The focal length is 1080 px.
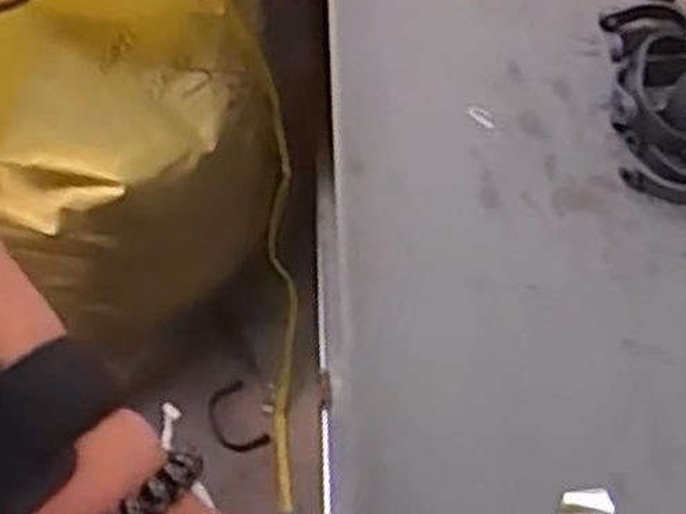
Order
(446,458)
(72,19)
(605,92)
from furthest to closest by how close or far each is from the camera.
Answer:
(72,19) > (605,92) > (446,458)

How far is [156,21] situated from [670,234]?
54.9 centimetres

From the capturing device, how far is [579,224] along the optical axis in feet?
1.897

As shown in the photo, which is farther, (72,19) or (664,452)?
(72,19)

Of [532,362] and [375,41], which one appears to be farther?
[375,41]

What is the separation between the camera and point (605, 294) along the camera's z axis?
0.556m

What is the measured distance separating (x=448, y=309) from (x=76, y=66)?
0.526 metres

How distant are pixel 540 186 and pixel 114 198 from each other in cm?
44.8

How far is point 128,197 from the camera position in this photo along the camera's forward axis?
0.921 meters

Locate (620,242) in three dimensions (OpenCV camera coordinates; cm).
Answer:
(14.5, -0.7, 57.1)

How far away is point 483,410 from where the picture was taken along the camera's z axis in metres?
0.528

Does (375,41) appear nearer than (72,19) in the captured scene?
Yes

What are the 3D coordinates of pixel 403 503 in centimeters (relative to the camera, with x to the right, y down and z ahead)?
(2.9, 11.7, 51.3)

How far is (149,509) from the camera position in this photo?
0.867ft

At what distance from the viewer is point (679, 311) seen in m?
0.553

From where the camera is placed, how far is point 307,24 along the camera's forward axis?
99.9 cm

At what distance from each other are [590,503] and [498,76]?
24.4cm

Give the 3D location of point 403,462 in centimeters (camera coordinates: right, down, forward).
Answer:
(2.9, 9.9, 52.1)

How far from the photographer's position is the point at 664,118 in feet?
1.892

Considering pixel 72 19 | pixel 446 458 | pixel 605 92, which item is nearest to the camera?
pixel 446 458

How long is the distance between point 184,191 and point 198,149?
4.2 cm

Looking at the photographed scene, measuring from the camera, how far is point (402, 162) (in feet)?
1.923
